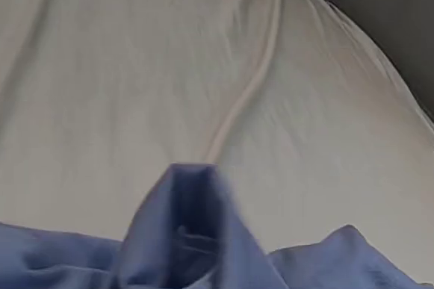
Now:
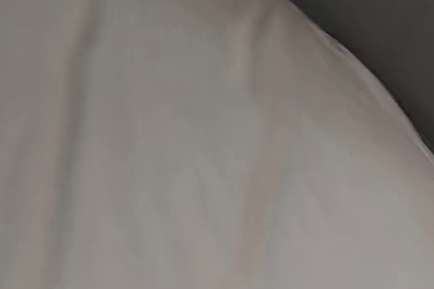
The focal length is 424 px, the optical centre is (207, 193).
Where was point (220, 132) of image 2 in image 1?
[190, 69]
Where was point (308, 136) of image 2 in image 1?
[291, 85]
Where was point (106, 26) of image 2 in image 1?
out of view
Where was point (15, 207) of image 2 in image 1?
out of view
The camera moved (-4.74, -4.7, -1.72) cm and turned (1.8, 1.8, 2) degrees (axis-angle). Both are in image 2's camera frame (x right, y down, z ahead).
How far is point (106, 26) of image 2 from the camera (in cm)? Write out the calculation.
Match in image 1: out of view, so can't triangulate
Estimated depth ≈ 47.0 cm
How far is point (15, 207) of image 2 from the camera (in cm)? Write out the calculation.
Match in image 1: out of view, so can't triangulate
Estimated depth ≈ 24.6 cm
